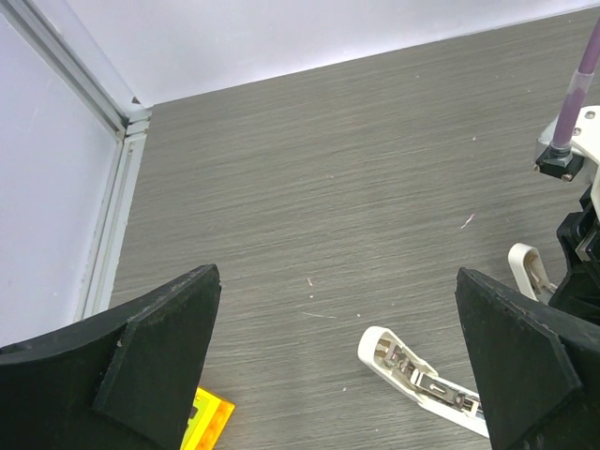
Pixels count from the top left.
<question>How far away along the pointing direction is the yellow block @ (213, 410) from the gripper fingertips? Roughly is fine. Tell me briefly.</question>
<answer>0.02 m or so.</answer>
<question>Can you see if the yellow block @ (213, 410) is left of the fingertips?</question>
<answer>yes</answer>
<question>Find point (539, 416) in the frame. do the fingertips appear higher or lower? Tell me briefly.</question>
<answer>In the frame, the fingertips appear higher than point (539, 416).</answer>
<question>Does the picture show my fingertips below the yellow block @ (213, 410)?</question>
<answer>No.</answer>
